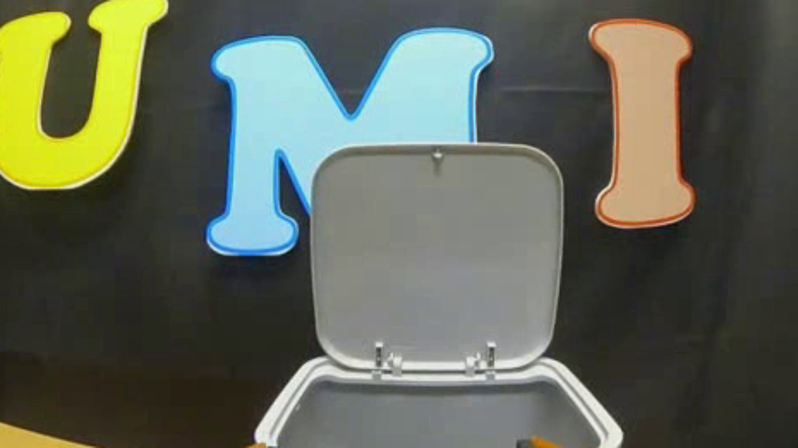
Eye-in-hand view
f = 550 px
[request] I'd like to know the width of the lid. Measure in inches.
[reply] roughly 7.5 in
